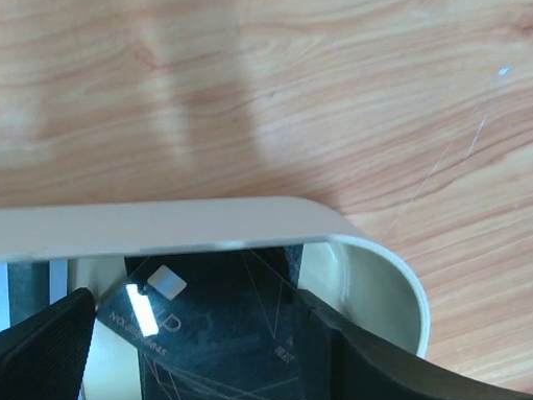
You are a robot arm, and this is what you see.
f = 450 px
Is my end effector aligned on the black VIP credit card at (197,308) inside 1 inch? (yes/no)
Yes

